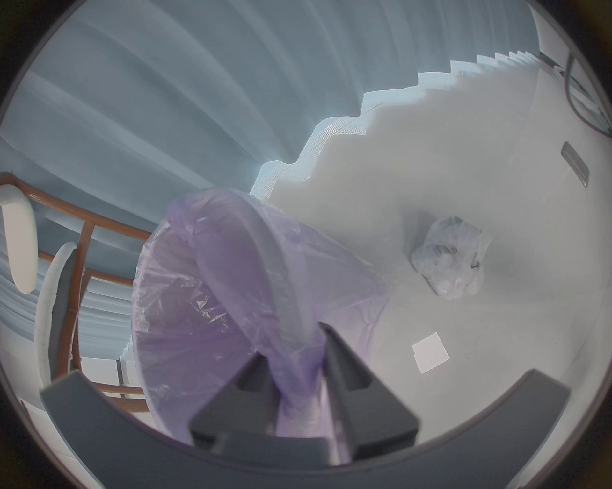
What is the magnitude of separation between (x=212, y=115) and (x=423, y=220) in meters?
0.51

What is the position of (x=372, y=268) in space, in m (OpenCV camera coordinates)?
(0.118, 0.042, 0.278)

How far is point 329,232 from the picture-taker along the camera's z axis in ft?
1.14

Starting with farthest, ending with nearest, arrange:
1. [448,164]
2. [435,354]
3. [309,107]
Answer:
[309,107]
[448,164]
[435,354]

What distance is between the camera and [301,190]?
424mm

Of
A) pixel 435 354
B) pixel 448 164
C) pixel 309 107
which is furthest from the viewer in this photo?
pixel 309 107

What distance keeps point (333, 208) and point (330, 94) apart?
306mm

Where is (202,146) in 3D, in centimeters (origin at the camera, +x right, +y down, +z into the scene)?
(-25.6, -24.4, 33.3)

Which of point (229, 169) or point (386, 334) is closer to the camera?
point (386, 334)

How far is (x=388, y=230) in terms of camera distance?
0.932 ft

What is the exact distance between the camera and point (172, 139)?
0.886 ft

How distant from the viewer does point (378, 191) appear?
315 mm

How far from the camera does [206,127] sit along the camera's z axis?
1.035ft

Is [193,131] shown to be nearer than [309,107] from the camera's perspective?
Yes

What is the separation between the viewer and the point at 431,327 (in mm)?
205

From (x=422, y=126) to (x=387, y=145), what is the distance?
0.11 metres

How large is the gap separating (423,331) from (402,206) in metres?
0.22

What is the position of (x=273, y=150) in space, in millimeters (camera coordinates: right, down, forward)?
(-84, -247, 393)

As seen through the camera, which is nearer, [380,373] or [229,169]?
[380,373]

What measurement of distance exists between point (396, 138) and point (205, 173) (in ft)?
1.59

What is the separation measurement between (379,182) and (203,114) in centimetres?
44.1

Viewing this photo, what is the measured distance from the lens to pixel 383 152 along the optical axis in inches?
13.13

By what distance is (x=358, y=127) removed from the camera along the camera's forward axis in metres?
0.39
